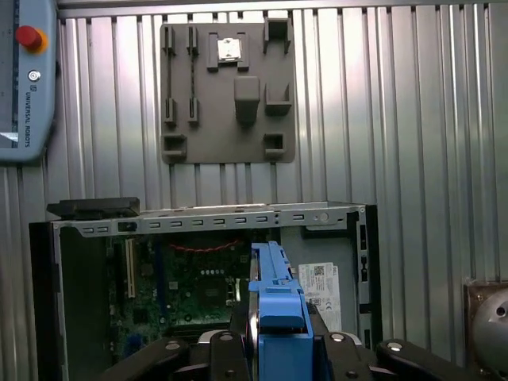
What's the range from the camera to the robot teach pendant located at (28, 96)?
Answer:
~45.2cm
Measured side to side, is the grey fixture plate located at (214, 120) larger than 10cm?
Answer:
yes
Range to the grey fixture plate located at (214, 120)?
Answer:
~48.7cm
